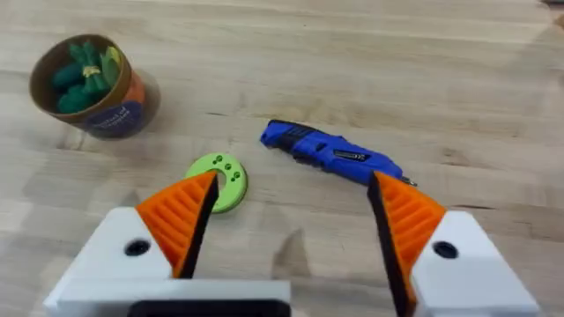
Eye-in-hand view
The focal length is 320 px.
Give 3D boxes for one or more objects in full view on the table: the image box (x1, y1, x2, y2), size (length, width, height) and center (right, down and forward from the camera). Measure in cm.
- brown paper cup: [29, 34, 148, 137]; [13.9, 12.9, 8.9]; [-28.2, -10.2, 49.6] cm

